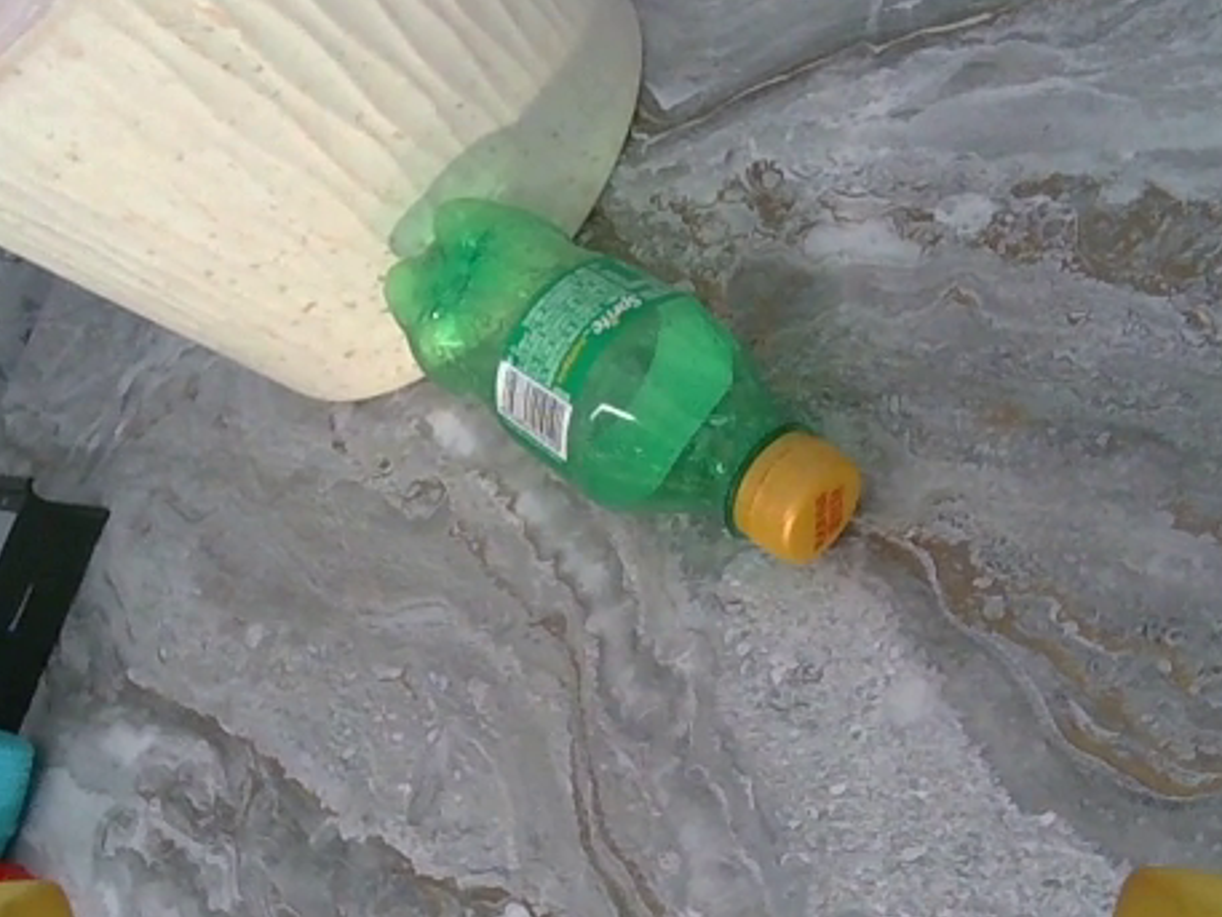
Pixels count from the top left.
Q: After a horizontal flip of the picture, which one should I tell a viewer is the leftmost, the green bottle @ 602,364 or the orange cap @ 800,493?
A: the orange cap
Q: If a crop box centered on the green bottle @ 602,364 were slid until it was centered on the orange cap @ 800,493, would it slide left or right?
A: right
Q: If someone assumed the green bottle @ 602,364 was exactly as large as the orange cap @ 800,493, would they underestimate or overestimate the size of the green bottle @ 602,364?
A: underestimate
